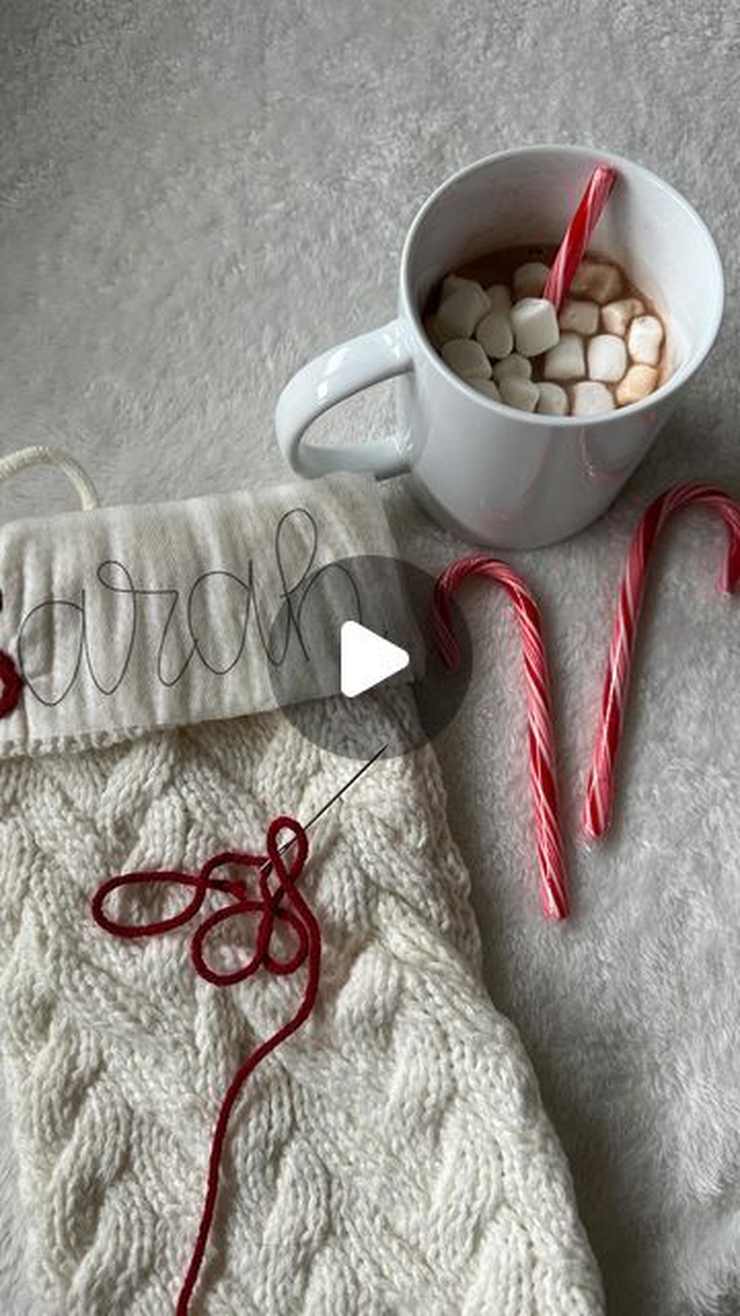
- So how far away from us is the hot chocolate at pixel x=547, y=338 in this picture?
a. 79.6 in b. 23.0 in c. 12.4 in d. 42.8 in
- b. 23.0 in
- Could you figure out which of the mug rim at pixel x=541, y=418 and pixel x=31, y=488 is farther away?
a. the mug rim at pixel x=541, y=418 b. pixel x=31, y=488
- b. pixel x=31, y=488
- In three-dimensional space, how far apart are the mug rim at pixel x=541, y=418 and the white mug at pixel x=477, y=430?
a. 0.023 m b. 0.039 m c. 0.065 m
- a. 0.023 m
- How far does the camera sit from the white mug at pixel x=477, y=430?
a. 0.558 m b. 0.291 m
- a. 0.558 m
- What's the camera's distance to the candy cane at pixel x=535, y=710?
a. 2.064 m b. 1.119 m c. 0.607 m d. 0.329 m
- c. 0.607 m
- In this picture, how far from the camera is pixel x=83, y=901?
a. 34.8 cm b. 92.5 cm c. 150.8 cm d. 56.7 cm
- d. 56.7 cm
